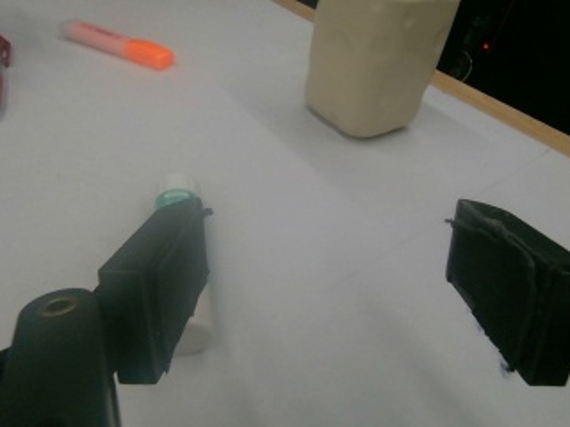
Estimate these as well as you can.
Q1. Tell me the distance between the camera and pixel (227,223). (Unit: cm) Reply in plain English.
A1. In this image, the depth of pixel (227,223) is roughly 22.6 cm.

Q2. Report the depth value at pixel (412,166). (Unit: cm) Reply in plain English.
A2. The depth at pixel (412,166) is 29.3 cm.

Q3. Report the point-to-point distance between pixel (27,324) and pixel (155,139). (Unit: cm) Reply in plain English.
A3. A straight line from pixel (27,324) to pixel (155,139) would be 23.5 cm long.

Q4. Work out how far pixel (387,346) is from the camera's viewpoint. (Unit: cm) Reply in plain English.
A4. From the viewpoint of this photo, pixel (387,346) is 17.8 cm away.

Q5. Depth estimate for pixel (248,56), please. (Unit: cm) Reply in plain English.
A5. Along the camera's viewing axis, pixel (248,56) is 41.3 cm out.

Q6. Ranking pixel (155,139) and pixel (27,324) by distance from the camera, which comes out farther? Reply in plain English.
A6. Of the two, pixel (155,139) and pixel (27,324), the farther is pixel (155,139).

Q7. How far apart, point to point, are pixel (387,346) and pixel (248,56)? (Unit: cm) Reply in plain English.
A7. Measured in 3D, the distance from pixel (387,346) to pixel (248,56) is 34.0 cm.

